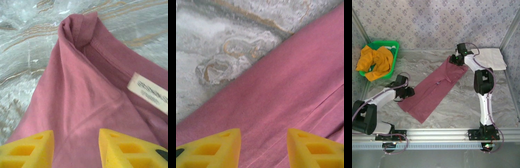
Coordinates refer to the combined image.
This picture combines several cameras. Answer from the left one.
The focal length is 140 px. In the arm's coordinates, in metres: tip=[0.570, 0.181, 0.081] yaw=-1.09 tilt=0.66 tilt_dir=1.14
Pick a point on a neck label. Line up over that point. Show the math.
Neck label: pixel (151, 92)
Going straight down, the gripper lands at: (96, 122)
Gap right in the picture ~ 0.050 m
Gap up in the picture ~ 0.028 m
Picture right, in the arm's axes = (cos(yaw), sin(yaw)) = (cos(-1.09), sin(-1.09)) = (0.462, -0.887)
Picture up, in the arm's axes = (-sin(yaw), cos(yaw)) = (0.887, 0.462)
Move = gap right * picture right + gap up * picture up = 0.050 * (0.462, -0.887) + 0.028 * (0.887, 0.462) = (0.048, -0.031) m
New position = tip + move = (0.570, 0.181) + (0.048, -0.031) = (0.618, 0.150) m
Distance to move = sqrt(0.048**2 + (-0.031)**2) = 0.057 m
Lined up before the move (within 0.02 m)? 0.057 >= 0.02, so no
